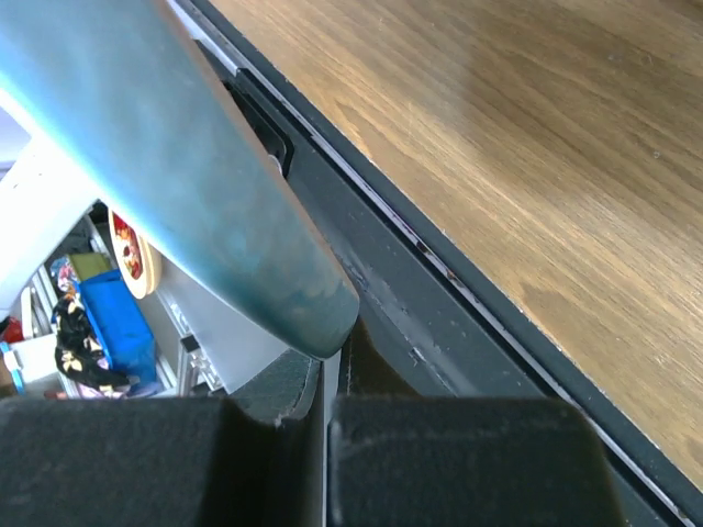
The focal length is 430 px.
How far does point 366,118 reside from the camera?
1.019 ft

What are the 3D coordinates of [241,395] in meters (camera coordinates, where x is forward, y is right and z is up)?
(0.081, -0.021, -0.024)

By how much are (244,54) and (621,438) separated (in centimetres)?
42.8

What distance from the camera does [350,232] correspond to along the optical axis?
36.1 cm

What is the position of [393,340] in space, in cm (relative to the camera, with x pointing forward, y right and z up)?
(35.7, 3.2, -6.2)

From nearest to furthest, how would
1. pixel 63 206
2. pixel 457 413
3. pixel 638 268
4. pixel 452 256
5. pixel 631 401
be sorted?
pixel 457 413 → pixel 638 268 → pixel 631 401 → pixel 452 256 → pixel 63 206

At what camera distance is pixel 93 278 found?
198.5 cm

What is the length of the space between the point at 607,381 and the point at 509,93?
0.538 feet

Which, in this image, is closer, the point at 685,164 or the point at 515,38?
the point at 685,164

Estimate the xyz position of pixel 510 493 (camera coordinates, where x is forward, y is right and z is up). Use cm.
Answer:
(3.0, 1.1, -1.6)

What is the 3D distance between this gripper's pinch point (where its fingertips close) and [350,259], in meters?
0.224

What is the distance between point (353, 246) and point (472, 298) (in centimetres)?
11.7

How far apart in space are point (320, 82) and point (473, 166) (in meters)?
0.152

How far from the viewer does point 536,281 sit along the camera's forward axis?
24.7 centimetres

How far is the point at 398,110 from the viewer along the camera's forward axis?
0.287 m

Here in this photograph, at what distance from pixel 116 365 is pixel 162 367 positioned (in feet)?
0.708

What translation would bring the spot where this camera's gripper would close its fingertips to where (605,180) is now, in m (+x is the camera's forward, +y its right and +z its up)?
(0.055, 0.126, 0.060)

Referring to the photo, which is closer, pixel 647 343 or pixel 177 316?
pixel 647 343

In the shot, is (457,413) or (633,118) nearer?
(457,413)

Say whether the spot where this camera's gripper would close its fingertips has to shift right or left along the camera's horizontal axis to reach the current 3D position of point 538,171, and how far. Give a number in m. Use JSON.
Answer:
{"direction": "right", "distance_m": 0.104}

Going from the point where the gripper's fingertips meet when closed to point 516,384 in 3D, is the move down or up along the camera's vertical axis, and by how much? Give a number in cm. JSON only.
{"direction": "down", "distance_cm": 5.8}

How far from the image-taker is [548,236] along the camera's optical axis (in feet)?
0.767

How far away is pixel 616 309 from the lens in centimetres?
21.8

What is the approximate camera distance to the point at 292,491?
0.197 feet

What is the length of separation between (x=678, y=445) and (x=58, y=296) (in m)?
2.668

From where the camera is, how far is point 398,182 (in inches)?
12.02

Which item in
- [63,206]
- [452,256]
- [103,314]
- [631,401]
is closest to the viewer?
[631,401]
